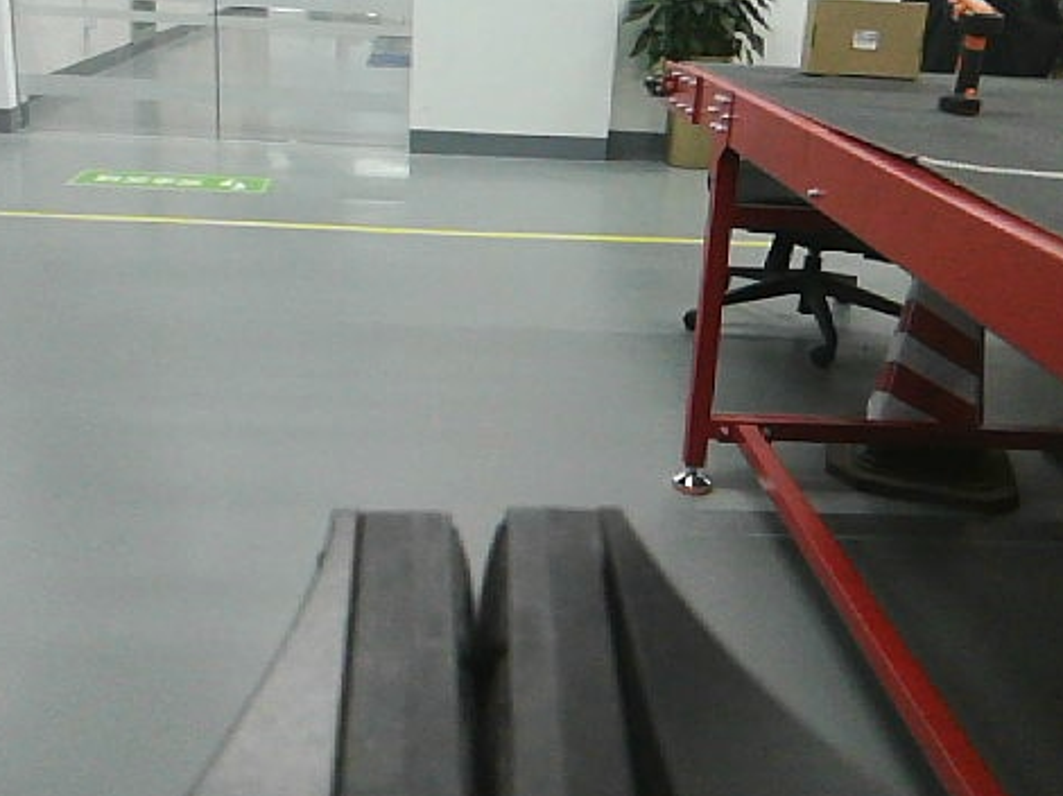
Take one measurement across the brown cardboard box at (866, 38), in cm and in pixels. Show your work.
Actual size ≈ 22.7 cm
Opposite edges: (805, 35), (922, 41)
Apparent size = √((922 - 805)² + (41 - 35)²) = 117 px
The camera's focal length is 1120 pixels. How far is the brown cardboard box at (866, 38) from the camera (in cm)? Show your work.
Distance from the camera = focal length × actual size / apparent size = 1120 × 22.7 / 117 = 217.3 cm
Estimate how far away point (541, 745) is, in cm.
8.1
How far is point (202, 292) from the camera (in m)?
3.156
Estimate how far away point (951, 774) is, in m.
1.287
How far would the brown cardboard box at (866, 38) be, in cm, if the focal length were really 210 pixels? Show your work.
Distance from the camera = focal length × actual size / apparent size = 210 × 22.7 / 117 = 40.7 cm
